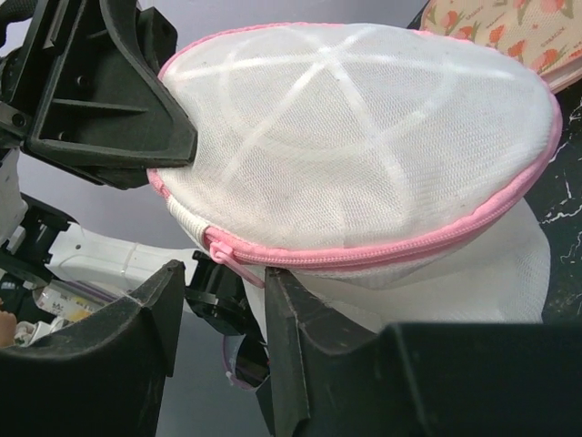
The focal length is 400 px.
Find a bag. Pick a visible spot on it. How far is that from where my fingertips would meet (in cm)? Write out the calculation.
Where the fingertips would meet: pixel (221, 269), depth ≈ 14.9 cm
Bag: pixel (379, 127), depth ≈ 13.4 cm
Ahead = object depth - fingertip depth = 13.4 - 14.9 = -1.5 cm
Right of the fingertips ≈ 5.4 cm
Down from the fingertips ≈ -5.0 cm
Distance = sqrt(ahead^2 + right^2 + down^2) = sqrt((-1.5)^2 + 5.4^2 + (-5.0)^2) = 7.5 cm
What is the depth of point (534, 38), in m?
0.409
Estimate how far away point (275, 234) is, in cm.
13.1
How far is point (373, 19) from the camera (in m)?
0.682
